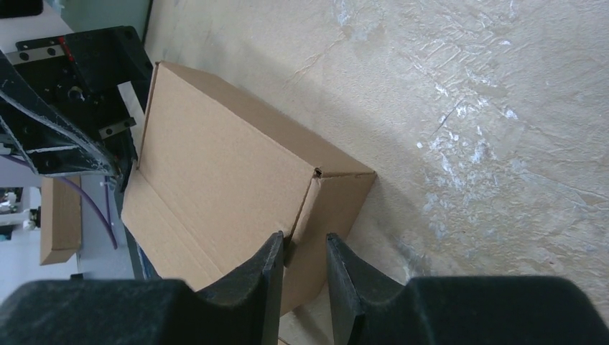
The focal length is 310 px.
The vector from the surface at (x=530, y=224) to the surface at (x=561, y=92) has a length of 5 centimetres.
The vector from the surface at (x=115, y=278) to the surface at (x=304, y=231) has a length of 56 centimetres.
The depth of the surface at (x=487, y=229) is 13 centimetres.
